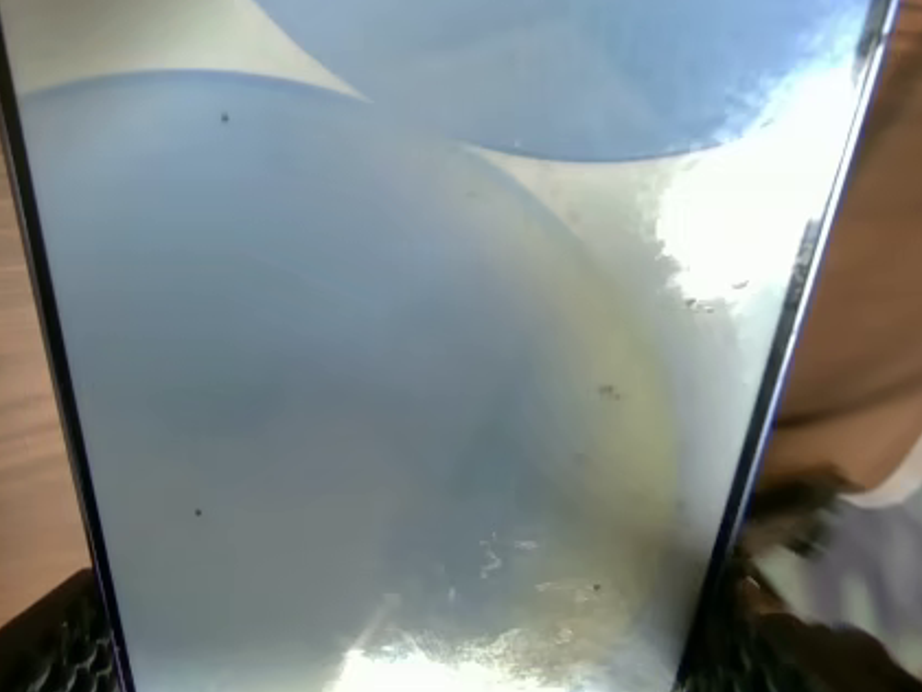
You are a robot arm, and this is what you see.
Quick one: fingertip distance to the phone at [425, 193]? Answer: My estimate: 5.6 centimeters.
